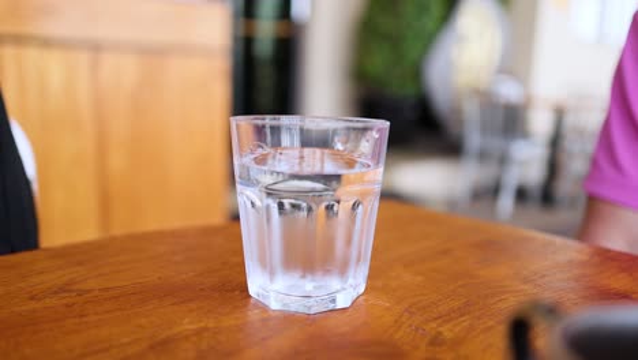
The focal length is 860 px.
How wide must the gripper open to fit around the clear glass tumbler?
Around 7.1 cm across.
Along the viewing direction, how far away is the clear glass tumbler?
Somewhere near 43.7 cm.
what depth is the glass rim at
I'd say 44.2 cm.
